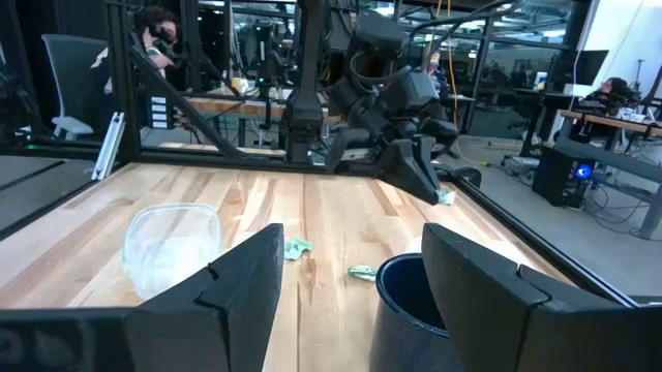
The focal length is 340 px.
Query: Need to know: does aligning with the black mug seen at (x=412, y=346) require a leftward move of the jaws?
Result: No.
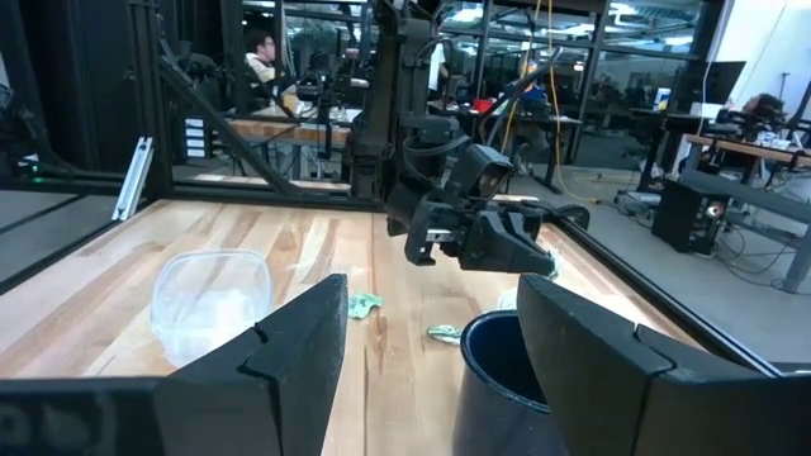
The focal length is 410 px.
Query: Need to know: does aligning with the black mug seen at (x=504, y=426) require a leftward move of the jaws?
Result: No.
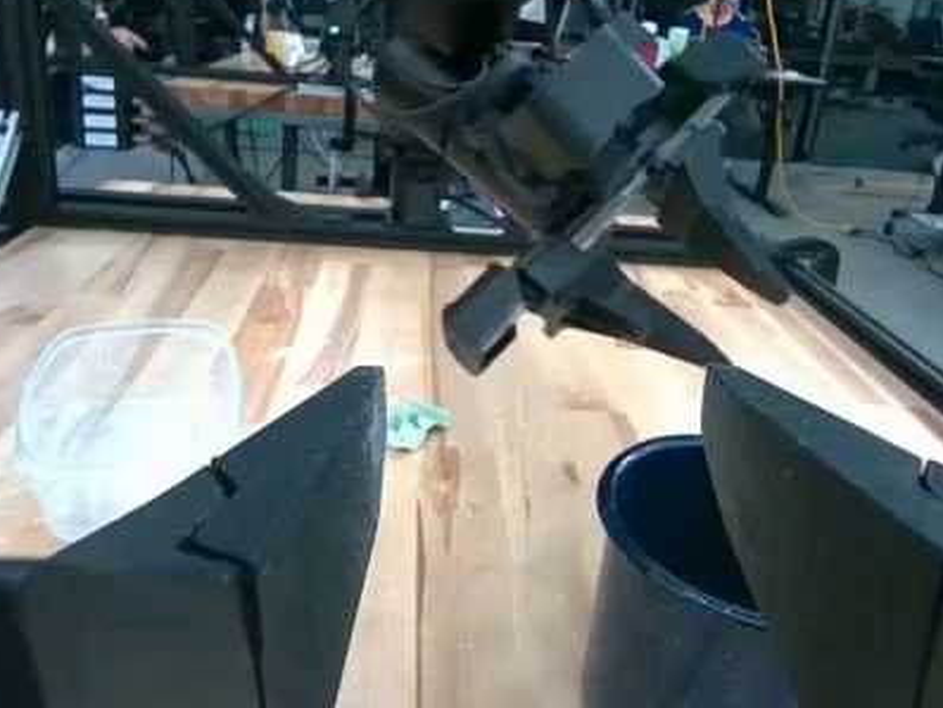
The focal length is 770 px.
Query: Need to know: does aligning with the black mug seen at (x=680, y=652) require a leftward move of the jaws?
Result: No.
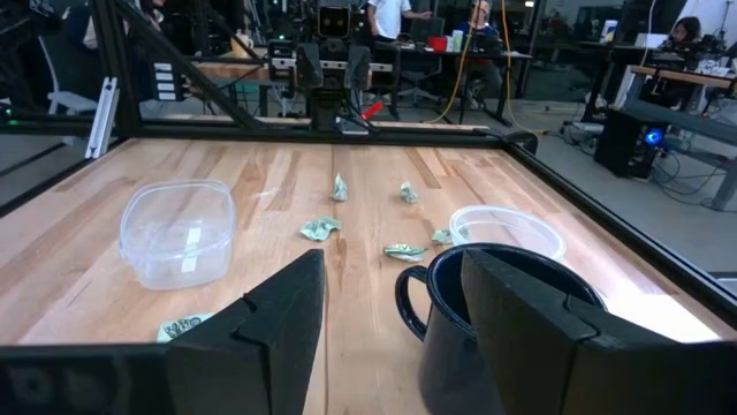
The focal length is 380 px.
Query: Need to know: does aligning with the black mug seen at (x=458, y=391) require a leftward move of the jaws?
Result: No.
